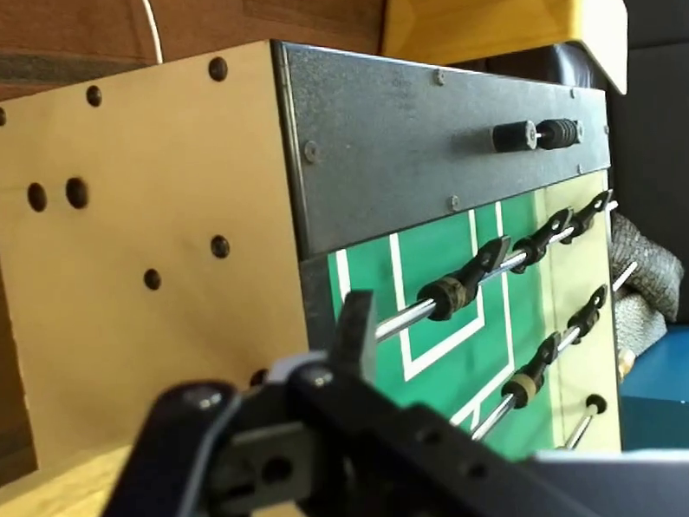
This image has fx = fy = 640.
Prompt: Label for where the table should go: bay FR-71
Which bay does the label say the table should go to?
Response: Bay FR-71

Prompt: Need depth of pixel (x=127, y=463) from the camera.
Response: Somewhere near 0.3 ft.

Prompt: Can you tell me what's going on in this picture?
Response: A sideways close-up shows a table football game with a green playing surface, metal rods and black player figures, with a blurry dark gripper in the foreground.

Prompt: Depth reading at the point located at (x=32, y=504)?
Response: Close to 0.9 ft.

Prompt: Distance from camera to pixel (x=652, y=208): does it exceed 20 ft? Answer yes or no.
Response: No

Prompt: Is pixel (x=685, y=165) in excess of 4 ft from the lens? Answer yes or no.
Response: Yes

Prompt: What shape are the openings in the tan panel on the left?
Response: They are round.

